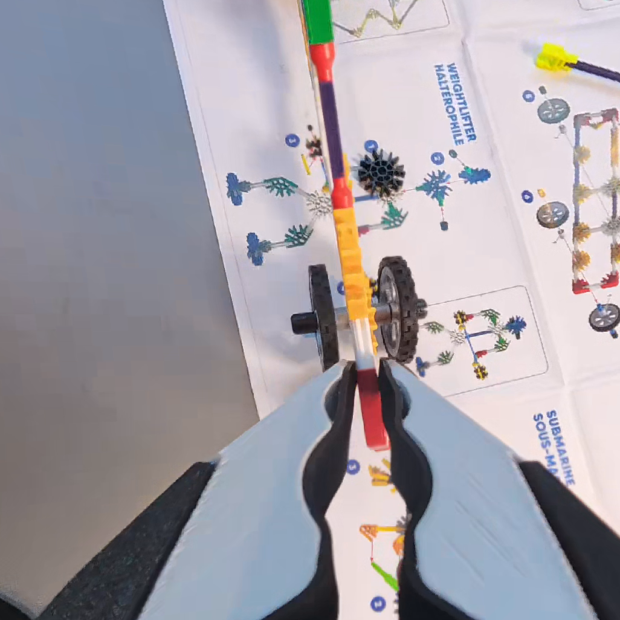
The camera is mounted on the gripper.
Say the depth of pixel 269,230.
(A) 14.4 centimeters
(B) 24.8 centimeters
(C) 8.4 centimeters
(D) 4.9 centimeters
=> (B) 24.8 centimeters
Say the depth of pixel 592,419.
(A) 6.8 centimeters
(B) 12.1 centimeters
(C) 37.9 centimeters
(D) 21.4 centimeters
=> (D) 21.4 centimeters
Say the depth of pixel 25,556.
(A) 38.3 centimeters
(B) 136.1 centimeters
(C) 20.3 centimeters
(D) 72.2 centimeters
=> (C) 20.3 centimeters
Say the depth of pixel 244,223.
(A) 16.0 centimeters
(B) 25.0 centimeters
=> (B) 25.0 centimeters
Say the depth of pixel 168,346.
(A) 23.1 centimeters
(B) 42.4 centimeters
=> (A) 23.1 centimeters
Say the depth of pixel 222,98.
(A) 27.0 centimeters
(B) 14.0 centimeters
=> (A) 27.0 centimeters
